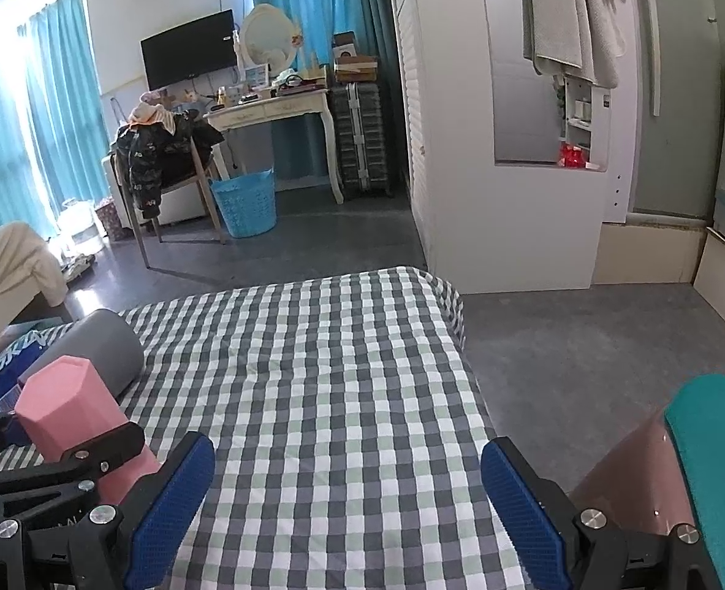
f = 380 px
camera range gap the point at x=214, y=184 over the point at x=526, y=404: 102.5 cm
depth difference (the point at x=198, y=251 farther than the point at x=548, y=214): 84.1 cm
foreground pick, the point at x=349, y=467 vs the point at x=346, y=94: the point at x=349, y=467
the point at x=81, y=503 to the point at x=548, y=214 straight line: 125.3 cm
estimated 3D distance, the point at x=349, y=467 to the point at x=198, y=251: 197.1 cm
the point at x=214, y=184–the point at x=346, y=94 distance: 88.5 cm
